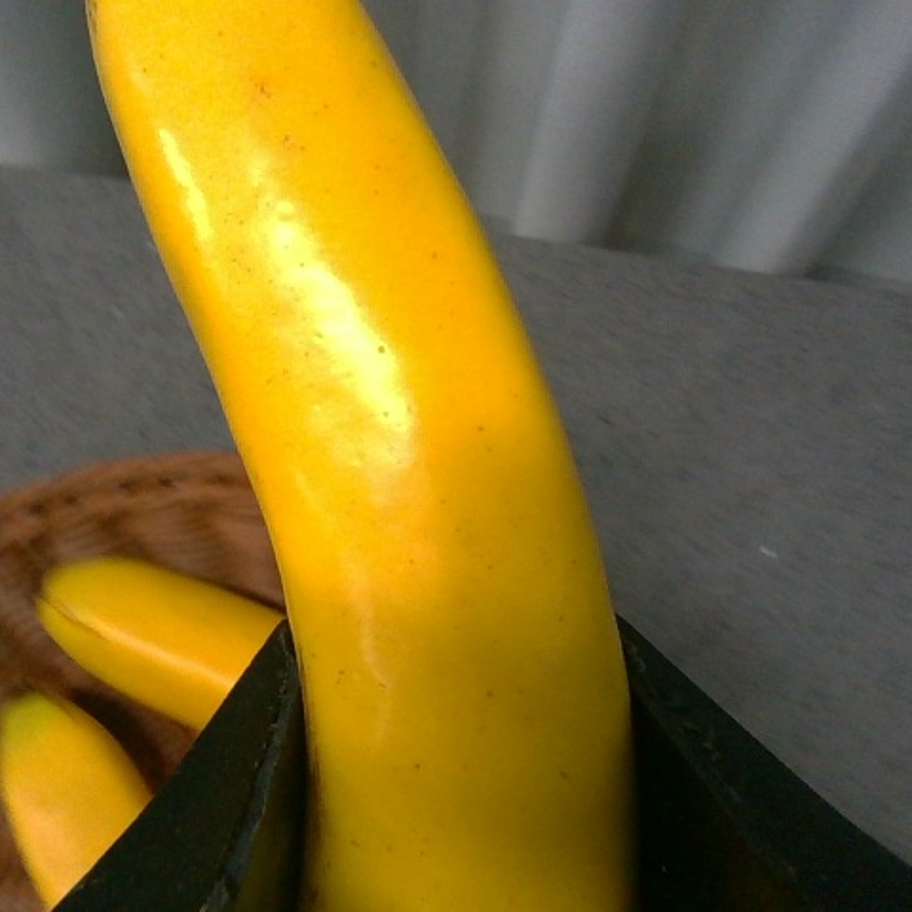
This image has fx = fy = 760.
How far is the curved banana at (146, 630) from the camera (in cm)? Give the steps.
Actual size ≈ 3.6 cm
Edge pixels: (118, 688), (175, 572)
Size in pixels = sqrt((175 - 118)^2 + (688 - 572)^2) = 129 px
Depth = focal length * actual size / size in pixels = 760 * 3.6 / 129 = 21.2 cm
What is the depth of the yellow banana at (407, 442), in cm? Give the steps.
Actual size ≈ 3.2 cm
Edge pixels: (254, 480), (553, 406)
Size in pixels = sqrt((553 - 254)^2 + (480 - 406)^2) = 308 px
Depth = focal length * actual size / size in pixels = 760 * 3.2 / 308 = 7.9 cm
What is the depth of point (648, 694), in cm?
8.2
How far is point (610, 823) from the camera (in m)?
0.07
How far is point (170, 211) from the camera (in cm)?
8.3
